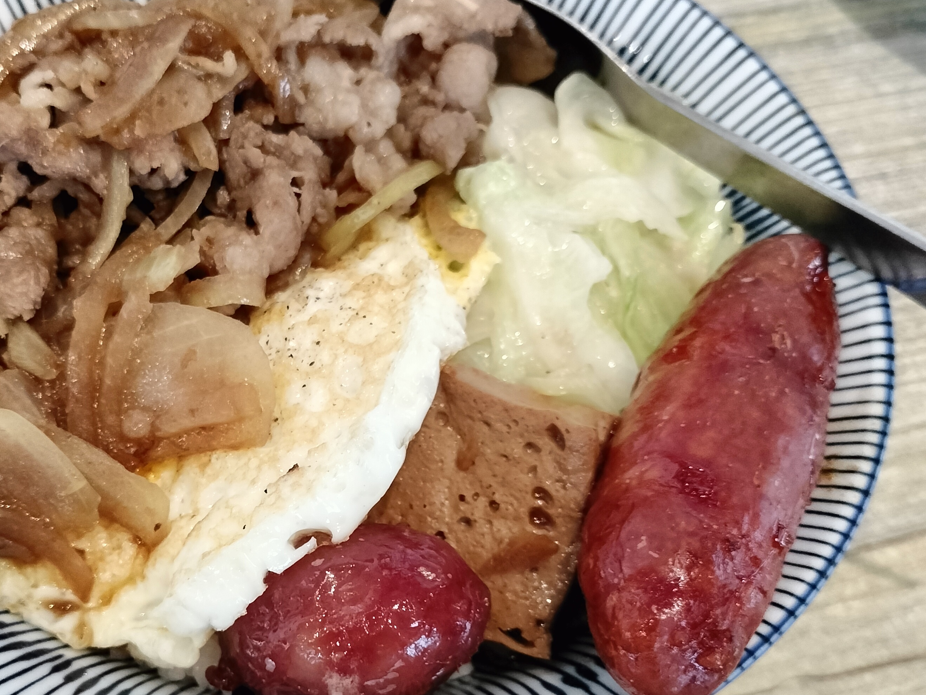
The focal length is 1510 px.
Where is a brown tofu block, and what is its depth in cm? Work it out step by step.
Position in the image: (502, 494)
Opposite edges: (469, 367), (538, 653)
Size in pixels = sqrt((538 - 469)**2 + (653 - 367)**2) = 294 px
Physical size ~ 5.3 cm
Distance from the camera = focal length * physical size / size in pixels = 1510 * 5.3 / 294 = 27.2 cm
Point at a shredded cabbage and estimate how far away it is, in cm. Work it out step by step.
Position in the image: (587, 243)
Opposite edges: (580, 73), (590, 402)
Size in pixels = sqrt((590 - 580)**2 + (402 - 73)**2) = 329 px
Physical size ~ 6.8 cm
Distance from the camera = focal length * physical size / size in pixels = 1510 * 6.8 / 329 = 31.2 cm
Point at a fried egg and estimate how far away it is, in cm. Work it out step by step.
Position in the image: (285, 481)
Opposite edges: (85, 647), (481, 251)
Size in pixels = sqrt((481 - 85)**2 + (647 - 251)**2) = 560 px
Physical size ~ 9.7 cm
Distance from the camera = focal length * physical size / size in pixels = 1510 * 9.7 / 560 = 26.2 cm
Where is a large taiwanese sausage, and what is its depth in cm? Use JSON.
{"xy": [712, 474], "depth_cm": 24.7}
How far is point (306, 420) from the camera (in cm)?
26.3
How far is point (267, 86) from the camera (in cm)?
28.7
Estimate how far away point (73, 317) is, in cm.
27.3
